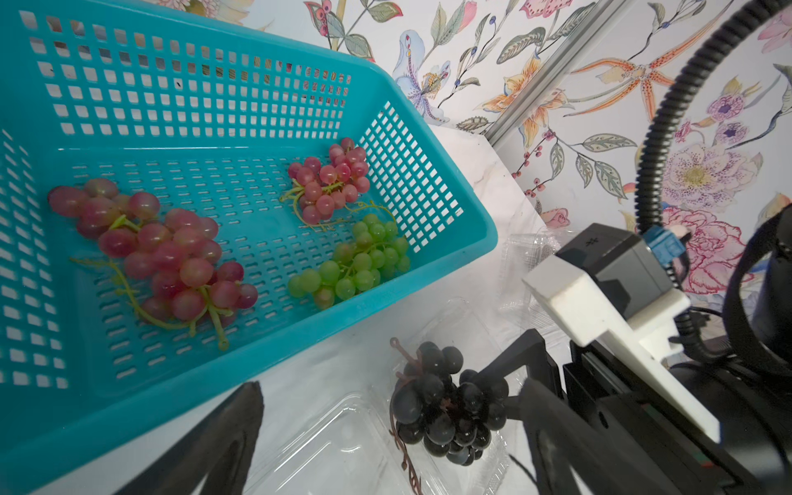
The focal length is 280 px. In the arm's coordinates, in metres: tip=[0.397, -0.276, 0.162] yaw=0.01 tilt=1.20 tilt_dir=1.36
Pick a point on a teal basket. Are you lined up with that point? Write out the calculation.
Teal basket: pixel (163, 100)
Going straight down, the gripper lands at: (287, 440)
Gap right in the image ≈ -0.165 m
Gap up in the image ≈ 0.215 m
Image right, in the arm's axes = (cos(yaw), sin(yaw)) = (cos(0.01), sin(0.01)) = (1.000, 0.010)
Image up, in the arm's axes = (-sin(yaw), cos(yaw)) = (-0.010, 1.000)
Move = gap right * image right + gap up * image up = -0.165 * (1.000, 0.010) + 0.215 * (-0.010, 1.000) = (-0.167, 0.213) m
New position = tip + move = (0.397, -0.276) + (-0.167, 0.213) = (0.230, -0.063) m
Length of the move = sqrt((-0.167)^2 + 0.213^2) = 0.271 m
Lined up (within 0.02 m)? 0.271 >= 0.02, so no
